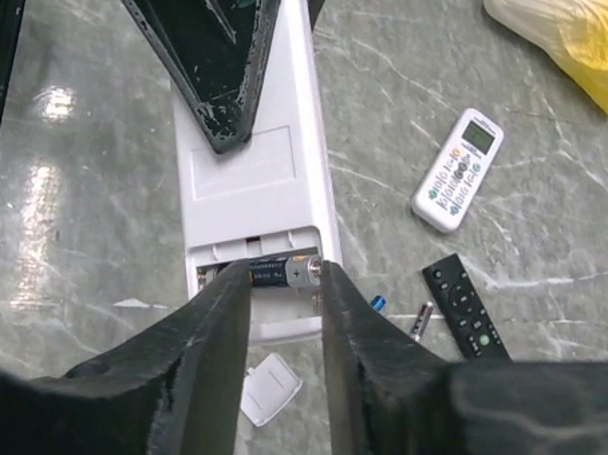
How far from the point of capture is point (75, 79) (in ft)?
1.448

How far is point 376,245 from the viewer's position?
480 mm

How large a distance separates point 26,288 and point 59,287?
23mm

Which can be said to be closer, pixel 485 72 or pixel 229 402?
pixel 229 402

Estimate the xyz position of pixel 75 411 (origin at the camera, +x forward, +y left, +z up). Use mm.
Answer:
(45, 19, -16)

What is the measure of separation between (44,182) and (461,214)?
0.359m

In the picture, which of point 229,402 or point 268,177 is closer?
point 229,402

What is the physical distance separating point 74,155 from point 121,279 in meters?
0.109

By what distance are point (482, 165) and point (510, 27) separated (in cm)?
18.6

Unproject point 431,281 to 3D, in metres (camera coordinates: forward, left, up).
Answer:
(0.476, -0.115, -0.049)

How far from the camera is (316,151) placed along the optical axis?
0.170 metres

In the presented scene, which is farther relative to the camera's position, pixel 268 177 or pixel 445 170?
pixel 445 170

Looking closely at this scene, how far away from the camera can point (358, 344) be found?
88 millimetres

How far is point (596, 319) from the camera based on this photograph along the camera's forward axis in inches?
20.73

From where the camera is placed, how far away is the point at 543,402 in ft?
0.107

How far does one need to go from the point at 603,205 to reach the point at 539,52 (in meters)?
0.189

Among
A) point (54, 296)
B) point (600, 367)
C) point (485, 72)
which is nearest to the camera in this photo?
point (600, 367)

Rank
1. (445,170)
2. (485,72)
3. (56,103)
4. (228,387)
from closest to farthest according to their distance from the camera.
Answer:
(228,387) < (56,103) < (445,170) < (485,72)

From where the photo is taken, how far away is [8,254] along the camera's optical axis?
392 millimetres

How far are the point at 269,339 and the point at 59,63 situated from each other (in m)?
0.376

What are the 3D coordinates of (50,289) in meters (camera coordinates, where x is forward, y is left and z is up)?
(0.394, 0.191, -0.047)

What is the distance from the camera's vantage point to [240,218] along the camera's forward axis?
0.173 m

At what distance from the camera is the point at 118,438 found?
2.05 inches
